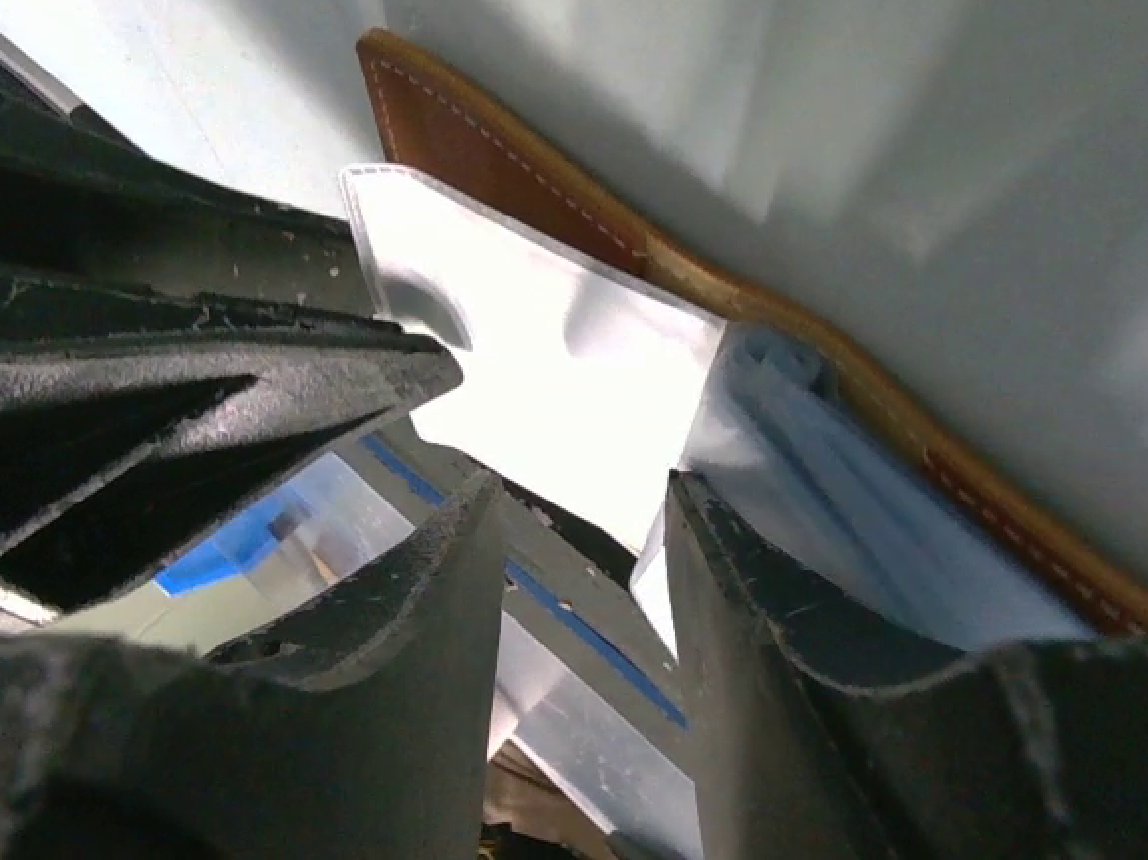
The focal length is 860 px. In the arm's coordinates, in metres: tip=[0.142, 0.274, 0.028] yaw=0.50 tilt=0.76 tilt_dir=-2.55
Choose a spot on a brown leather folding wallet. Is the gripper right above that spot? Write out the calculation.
Brown leather folding wallet: pixel (455, 136)
Spot straight below the gripper: (626, 447)
Gap right in the picture ≈ -0.039 m
Gap up in the picture ≈ 0.048 m
Picture right, in the arm's axes = (cos(yaw), sin(yaw)) = (cos(0.50), sin(0.50)) = (0.878, 0.479)
Picture up, in the arm's axes = (-sin(yaw), cos(yaw)) = (-0.479, 0.878)
Move = gap right × picture right + gap up × picture up = -0.039 × (0.878, 0.479) + 0.048 × (-0.479, 0.878) = (-0.057, 0.023) m
Target = tip + move = (0.142, 0.274) + (-0.057, 0.023) = (0.085, 0.297) m
Distance to move = √((-0.057)² + 0.023²) = 0.061 m
Lined up (within 0.02 m)? 0.061 ≥ 0.02, so no
